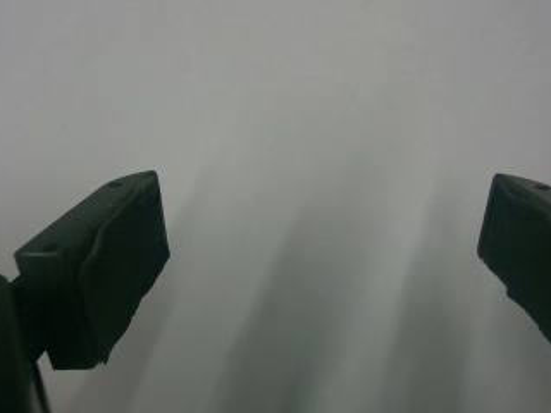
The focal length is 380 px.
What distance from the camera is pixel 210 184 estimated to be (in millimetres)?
153

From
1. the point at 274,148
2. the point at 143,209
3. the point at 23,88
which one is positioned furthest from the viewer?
the point at 23,88

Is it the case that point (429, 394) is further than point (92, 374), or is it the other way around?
point (92, 374)

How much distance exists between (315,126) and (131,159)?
81 mm

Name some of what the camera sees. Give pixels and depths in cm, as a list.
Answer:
- white tabletop (312, 110): 16.0 cm

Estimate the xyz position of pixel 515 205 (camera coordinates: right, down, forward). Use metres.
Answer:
(0.054, 0.000, 0.080)

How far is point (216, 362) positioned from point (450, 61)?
0.15 meters

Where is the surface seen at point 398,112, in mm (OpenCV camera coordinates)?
(51, -39, 151)

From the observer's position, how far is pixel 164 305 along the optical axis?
0.13 metres

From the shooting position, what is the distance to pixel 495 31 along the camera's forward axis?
161 mm

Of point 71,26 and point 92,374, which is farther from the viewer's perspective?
point 71,26

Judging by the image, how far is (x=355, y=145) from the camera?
148 mm

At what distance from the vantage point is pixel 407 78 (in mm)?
158

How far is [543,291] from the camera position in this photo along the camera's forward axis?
0.240 ft

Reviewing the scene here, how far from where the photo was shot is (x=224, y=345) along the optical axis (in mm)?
124

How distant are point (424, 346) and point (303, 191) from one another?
68 mm

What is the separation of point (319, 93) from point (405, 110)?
38 millimetres

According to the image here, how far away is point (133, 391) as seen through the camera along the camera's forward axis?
0.405ft
